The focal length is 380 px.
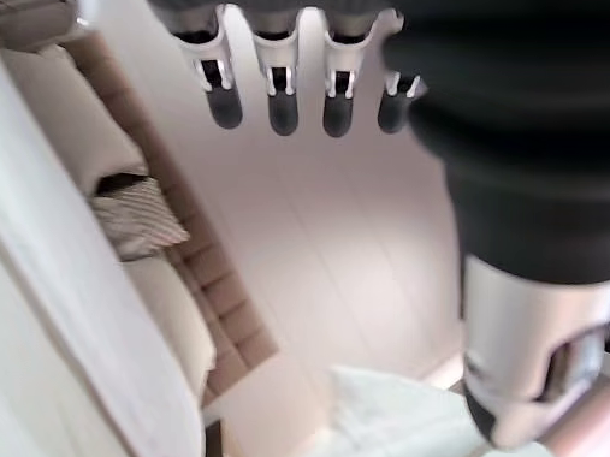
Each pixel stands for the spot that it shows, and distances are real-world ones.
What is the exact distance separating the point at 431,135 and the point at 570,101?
22 millimetres

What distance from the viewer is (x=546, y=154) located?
56 mm

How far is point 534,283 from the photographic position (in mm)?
71

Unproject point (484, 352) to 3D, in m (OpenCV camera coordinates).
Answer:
(0.052, 0.036, 0.105)

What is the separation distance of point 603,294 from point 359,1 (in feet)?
0.230

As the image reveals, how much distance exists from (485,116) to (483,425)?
109 millimetres

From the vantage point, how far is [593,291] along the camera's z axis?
0.222ft

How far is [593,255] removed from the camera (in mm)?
62

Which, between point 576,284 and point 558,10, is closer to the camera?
point 558,10

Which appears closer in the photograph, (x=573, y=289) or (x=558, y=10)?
(x=558, y=10)

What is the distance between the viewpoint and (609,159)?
0.171ft

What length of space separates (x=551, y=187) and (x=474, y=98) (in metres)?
0.018

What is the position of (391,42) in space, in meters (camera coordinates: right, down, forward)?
(0.015, -0.032, 0.065)

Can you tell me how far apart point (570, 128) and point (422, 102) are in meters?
0.025

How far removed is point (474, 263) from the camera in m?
0.076

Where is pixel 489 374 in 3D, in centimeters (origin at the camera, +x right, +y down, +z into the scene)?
(5.5, 4.4, 10.8)

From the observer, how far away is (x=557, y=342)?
76 mm

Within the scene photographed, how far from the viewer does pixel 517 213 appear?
64 mm

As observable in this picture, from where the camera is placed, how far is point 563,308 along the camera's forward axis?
72 mm
